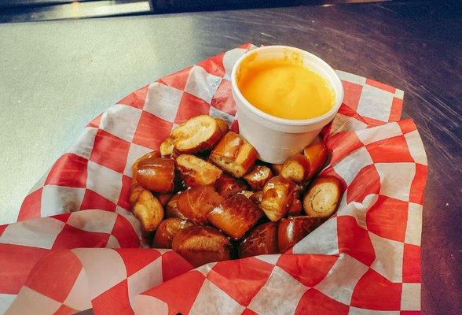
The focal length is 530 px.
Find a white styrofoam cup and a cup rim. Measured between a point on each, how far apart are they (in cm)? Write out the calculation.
White styrofoam cup: at (275, 127), depth ≈ 32.6 cm
Cup rim: at (285, 120), depth ≈ 32.0 cm
Difference across the image ≈ 0.7 cm
Depth difference = 32.6 − 32.0 = 0.6 cm
Straight-line distance = √(difference across the image² + depth difference²) = √(0.7² + 0.6²) = 0.9 cm
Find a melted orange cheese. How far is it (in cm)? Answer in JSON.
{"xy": [284, 88], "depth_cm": 34.9}
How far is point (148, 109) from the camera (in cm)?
38.4
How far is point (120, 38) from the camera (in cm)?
46.9
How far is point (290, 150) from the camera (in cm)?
34.8
